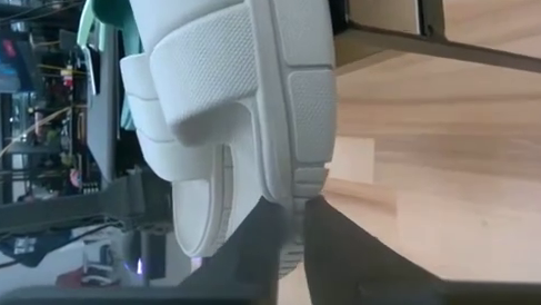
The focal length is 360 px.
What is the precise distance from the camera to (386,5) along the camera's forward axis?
0.375 ft

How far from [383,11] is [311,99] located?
0.128 ft

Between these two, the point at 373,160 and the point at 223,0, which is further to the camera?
the point at 373,160

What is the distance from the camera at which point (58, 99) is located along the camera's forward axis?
13.258ft

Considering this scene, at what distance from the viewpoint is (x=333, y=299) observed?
0.08 meters

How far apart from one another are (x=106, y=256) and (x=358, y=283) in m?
6.08

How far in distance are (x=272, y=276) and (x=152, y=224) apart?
500 mm

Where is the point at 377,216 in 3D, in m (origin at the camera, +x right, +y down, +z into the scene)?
(0.096, 0.057, 0.329)

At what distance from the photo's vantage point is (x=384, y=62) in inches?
12.48

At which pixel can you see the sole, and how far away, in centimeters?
[293,109], 10.3 centimeters

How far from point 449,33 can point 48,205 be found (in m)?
0.52

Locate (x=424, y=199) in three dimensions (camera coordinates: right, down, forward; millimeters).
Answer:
(121, 37, 287)

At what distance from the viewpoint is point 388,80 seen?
31.5 cm

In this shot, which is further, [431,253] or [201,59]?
[431,253]

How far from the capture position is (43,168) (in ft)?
13.10

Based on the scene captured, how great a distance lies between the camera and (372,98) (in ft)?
1.08

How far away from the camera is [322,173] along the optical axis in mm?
108

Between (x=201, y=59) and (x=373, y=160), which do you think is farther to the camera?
(x=373, y=160)
